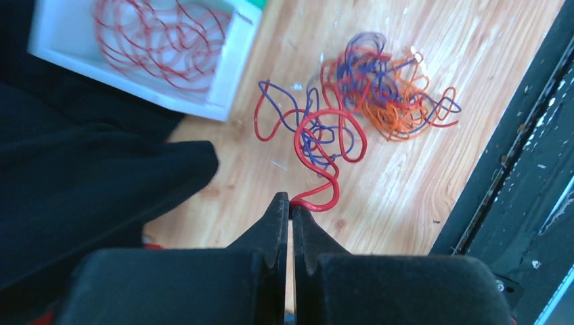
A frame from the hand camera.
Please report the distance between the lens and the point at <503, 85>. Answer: Roughly 0.317 m.
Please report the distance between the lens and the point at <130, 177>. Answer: Roughly 0.168 m.
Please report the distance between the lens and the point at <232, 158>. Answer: Roughly 0.355 m.
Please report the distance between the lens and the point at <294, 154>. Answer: Roughly 0.349 m.
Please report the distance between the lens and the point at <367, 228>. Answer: Roughly 0.359 m.
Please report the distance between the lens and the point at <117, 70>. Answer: Roughly 0.318 m.
